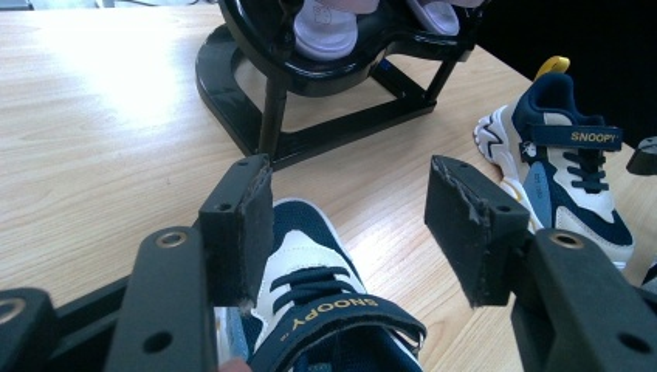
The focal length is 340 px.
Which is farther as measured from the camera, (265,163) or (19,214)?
(19,214)

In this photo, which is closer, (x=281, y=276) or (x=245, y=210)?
(x=245, y=210)

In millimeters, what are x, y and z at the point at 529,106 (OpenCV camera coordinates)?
(213, -83, 351)

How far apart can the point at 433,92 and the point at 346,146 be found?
0.509 feet

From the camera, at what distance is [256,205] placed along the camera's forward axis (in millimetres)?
89

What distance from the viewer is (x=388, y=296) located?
25.2 cm

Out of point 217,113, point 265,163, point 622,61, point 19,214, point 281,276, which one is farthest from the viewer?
point 622,61

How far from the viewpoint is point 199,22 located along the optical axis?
1.448 feet

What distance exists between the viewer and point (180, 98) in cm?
33.6

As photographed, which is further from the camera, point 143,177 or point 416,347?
point 143,177

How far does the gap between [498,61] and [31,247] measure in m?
0.698

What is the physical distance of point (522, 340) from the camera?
6.8 cm

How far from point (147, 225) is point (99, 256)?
35mm

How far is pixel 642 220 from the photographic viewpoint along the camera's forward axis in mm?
400

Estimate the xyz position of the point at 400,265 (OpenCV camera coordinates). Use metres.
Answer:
(0.060, 0.066, 0.273)

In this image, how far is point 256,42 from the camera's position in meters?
0.225

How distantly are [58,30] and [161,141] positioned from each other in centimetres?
20.4

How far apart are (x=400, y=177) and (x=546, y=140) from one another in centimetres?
14.3

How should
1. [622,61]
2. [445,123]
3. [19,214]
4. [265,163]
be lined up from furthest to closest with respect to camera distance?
[622,61], [445,123], [19,214], [265,163]

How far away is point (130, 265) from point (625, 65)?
0.896 meters

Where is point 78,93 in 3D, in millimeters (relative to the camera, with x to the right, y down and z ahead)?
(-229, -84, 306)

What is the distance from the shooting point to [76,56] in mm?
338

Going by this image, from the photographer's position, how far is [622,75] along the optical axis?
0.672 m
